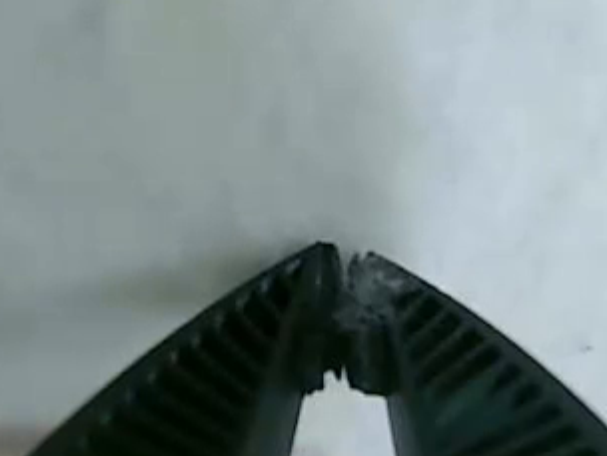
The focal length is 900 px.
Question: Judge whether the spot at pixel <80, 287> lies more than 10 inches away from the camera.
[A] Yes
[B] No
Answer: [B] No

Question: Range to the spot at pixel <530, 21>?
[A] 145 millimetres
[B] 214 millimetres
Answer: [A] 145 millimetres

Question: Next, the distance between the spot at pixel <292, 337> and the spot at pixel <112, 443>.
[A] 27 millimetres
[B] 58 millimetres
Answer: [A] 27 millimetres

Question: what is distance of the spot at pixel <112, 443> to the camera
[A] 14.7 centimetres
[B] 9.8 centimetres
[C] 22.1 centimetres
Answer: [B] 9.8 centimetres

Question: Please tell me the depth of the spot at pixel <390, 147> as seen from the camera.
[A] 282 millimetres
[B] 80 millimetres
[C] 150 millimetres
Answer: [C] 150 millimetres

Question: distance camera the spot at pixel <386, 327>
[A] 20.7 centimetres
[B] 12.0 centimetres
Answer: [B] 12.0 centimetres

